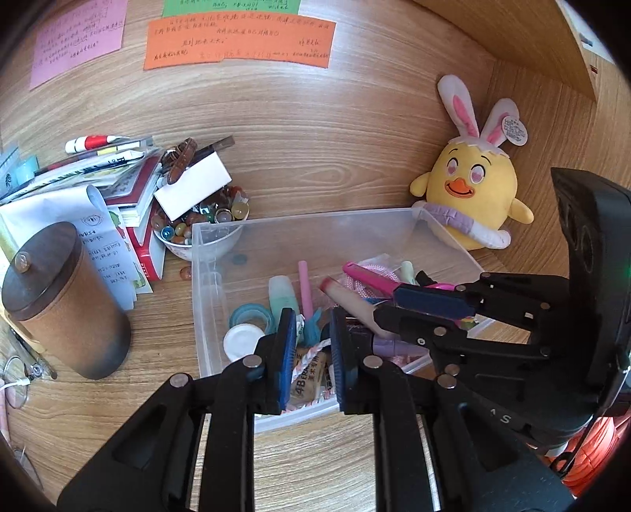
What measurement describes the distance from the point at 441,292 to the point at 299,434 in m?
0.146

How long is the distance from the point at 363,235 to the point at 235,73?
9.06 inches

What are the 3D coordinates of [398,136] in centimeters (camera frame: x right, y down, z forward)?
(12.4, -17.8, 31.9)

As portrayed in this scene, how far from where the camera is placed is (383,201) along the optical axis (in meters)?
0.399

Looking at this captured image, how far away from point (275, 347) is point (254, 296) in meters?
0.152

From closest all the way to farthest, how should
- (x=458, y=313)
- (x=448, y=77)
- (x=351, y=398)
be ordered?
(x=351, y=398)
(x=458, y=313)
(x=448, y=77)

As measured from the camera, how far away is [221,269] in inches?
8.95

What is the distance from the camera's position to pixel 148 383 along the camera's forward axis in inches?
5.75

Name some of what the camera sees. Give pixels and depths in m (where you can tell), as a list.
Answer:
- clear plastic bin (205, 252)
- brown lidded canister (59, 299)
- red cap (327, 283)
- yellow plush chick (469, 201): 0.280 m

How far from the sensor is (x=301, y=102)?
245 mm

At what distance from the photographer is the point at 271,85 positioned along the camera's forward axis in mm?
219

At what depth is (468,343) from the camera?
0.312 feet

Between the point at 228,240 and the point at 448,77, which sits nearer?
the point at 228,240

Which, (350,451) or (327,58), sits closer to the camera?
(350,451)

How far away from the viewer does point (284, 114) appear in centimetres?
25.0

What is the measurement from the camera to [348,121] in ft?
0.924

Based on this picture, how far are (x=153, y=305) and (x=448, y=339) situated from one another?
252mm

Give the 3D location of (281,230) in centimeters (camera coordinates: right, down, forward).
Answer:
(-3.1, -2.2, 21.8)
